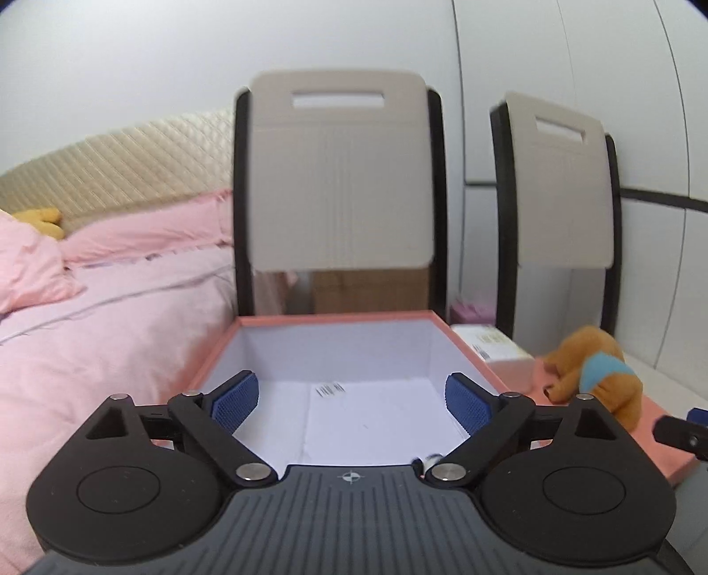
Operator: Farther one, point (85, 297) or point (514, 105)?
Robot: Point (514, 105)
Operator: How far back from the lens is point (544, 102)?
Robot: About 49.1 cm
Operator: What's the camera's distance to the pink box near (336, 316)?
Robot: About 49.7 cm
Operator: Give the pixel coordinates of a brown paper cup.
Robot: I don't see any brown paper cup in this image.
